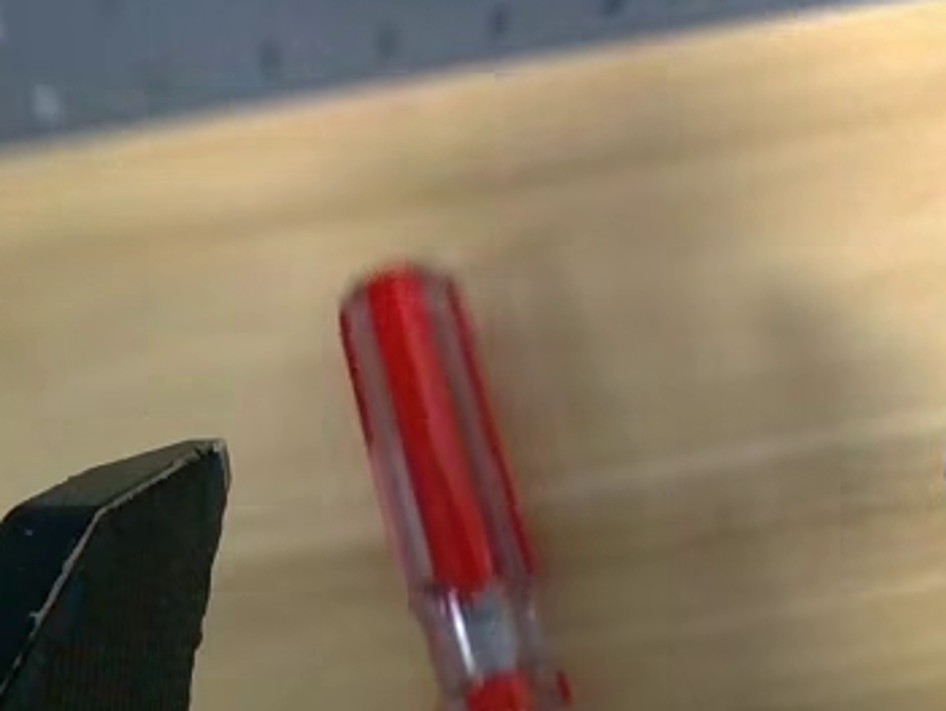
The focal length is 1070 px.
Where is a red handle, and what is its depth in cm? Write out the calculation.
Location: (439, 474)
Edges: (386, 516), (511, 482)
Size in pixels = √((511 - 386)² + (516 - 482)²) = 130 px
Real size ≈ 2.2 cm
Depth = focal length · real size / size in pixels = 1070 · 2.2 / 130 = 18.1 cm
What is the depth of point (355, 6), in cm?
21.7
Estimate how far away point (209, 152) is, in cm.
23.6
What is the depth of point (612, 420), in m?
0.199
